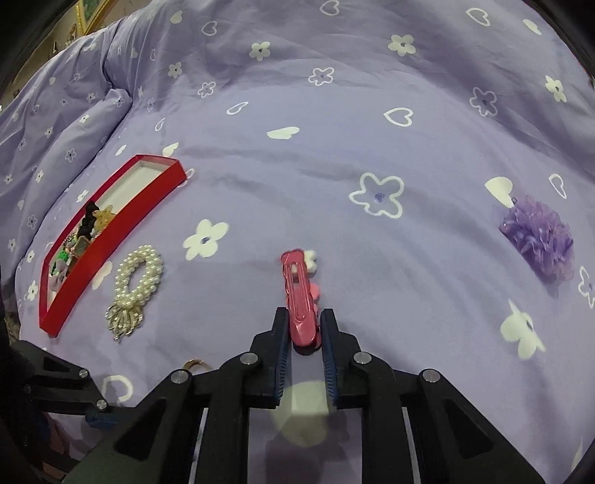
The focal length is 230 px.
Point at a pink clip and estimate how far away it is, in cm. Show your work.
Position in the image: (300, 305)
Endpoints: (286, 299), (312, 296)
Apparent span = √((312 - 286)² + (299 - 296)²) = 26 px
True span ≈ 1.5 cm
Distance from the camera = focal length × true span / apparent span = 230 × 1.5 / 26 = 13.3 cm
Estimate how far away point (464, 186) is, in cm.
16.4
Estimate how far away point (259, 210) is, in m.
0.182
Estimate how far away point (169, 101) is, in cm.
38.2
